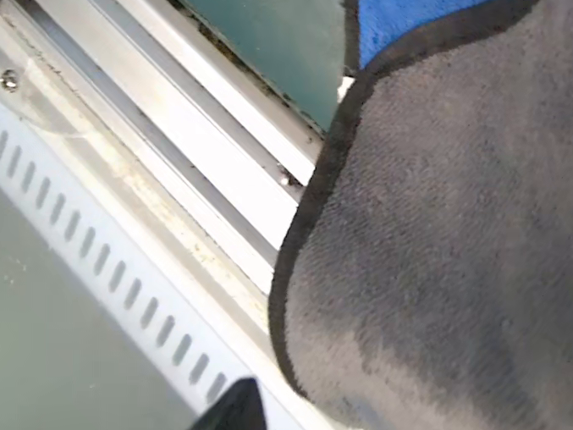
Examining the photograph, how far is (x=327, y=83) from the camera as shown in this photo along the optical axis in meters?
0.21

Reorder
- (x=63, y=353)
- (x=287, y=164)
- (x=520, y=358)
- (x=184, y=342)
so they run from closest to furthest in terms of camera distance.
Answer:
(x=520, y=358), (x=287, y=164), (x=184, y=342), (x=63, y=353)

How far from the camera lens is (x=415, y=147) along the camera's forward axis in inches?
6.53

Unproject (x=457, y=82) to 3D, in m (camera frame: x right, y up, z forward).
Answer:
(0.047, 0.034, 0.154)

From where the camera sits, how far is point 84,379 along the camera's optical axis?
13.48 inches

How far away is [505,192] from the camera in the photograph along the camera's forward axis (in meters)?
0.14

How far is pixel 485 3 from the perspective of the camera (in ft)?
0.49

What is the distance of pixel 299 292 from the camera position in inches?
7.63

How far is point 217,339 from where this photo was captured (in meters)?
0.28

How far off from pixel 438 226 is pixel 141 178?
0.17m

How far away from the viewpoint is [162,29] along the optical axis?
0.849 ft

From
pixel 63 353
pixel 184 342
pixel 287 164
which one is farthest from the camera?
pixel 63 353

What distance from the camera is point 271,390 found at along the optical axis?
0.27 m

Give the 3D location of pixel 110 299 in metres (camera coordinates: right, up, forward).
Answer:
(-0.075, -0.033, 0.317)

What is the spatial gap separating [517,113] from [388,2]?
0.213 ft

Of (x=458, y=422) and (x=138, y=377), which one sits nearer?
(x=458, y=422)

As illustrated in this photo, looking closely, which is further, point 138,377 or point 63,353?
point 63,353

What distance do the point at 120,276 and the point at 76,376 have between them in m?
0.06

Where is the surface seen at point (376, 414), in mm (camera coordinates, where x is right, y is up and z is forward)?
(27, -52, 172)

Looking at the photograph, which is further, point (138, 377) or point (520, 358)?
point (138, 377)

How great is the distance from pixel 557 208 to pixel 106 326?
248mm

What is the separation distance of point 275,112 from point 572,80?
134mm

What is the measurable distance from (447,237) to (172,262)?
0.527 ft
